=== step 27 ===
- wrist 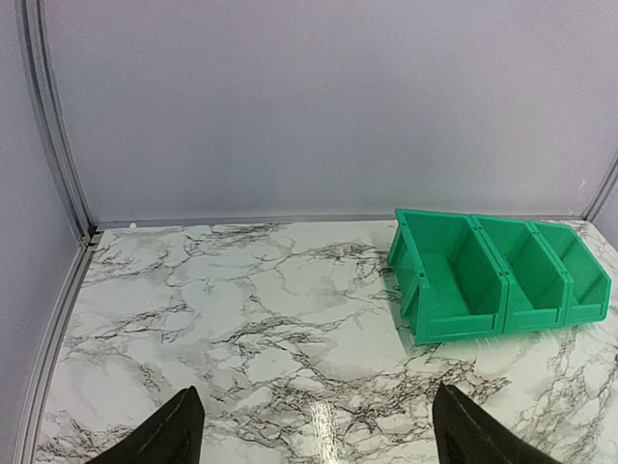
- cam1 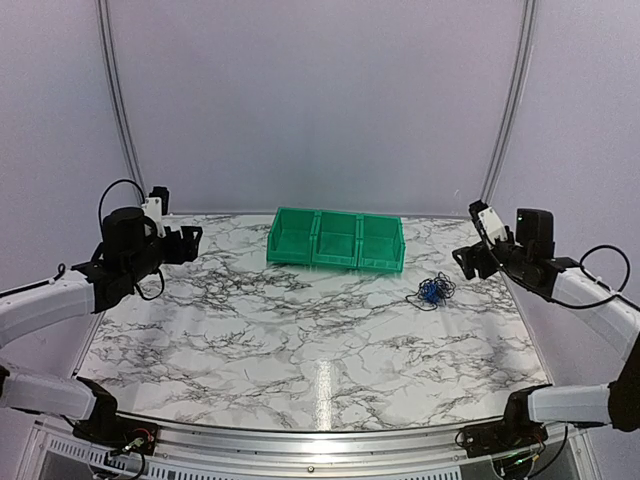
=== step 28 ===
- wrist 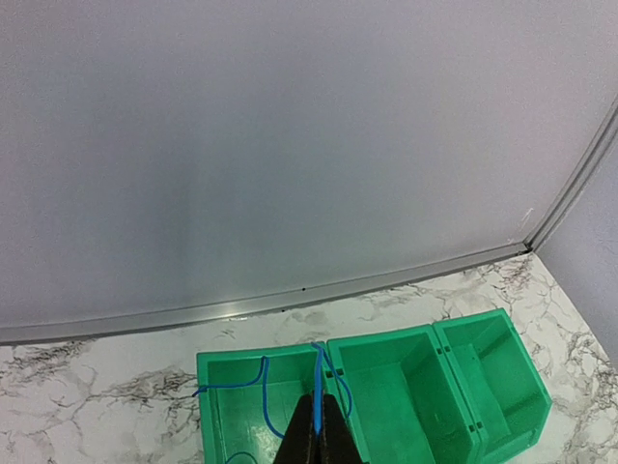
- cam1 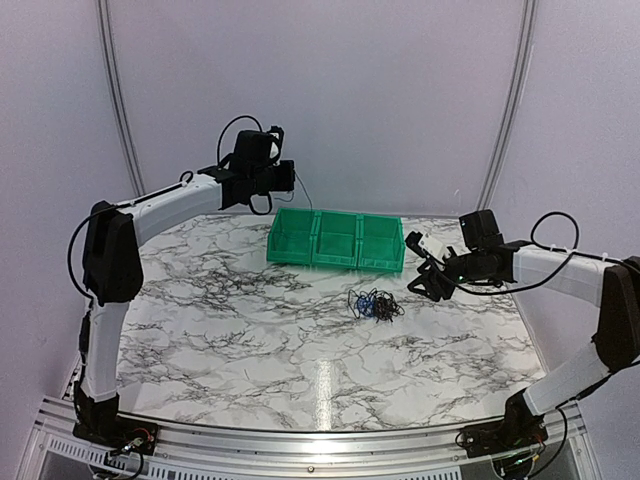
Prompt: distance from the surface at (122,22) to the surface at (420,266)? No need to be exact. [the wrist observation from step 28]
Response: about 50 cm

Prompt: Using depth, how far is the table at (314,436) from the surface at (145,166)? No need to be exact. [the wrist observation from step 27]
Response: about 43 cm

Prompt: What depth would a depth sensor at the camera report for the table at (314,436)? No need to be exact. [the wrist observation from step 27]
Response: about 28 cm

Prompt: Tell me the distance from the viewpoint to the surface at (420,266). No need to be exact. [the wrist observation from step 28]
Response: about 51 cm

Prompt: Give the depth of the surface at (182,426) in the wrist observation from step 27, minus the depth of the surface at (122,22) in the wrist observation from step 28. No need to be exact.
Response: -8 cm

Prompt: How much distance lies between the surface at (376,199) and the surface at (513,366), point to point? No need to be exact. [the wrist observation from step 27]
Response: about 35 cm

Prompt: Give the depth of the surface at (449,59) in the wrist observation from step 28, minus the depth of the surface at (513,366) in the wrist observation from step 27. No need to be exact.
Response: -9 cm

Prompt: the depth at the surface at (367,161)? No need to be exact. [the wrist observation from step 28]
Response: about 32 cm

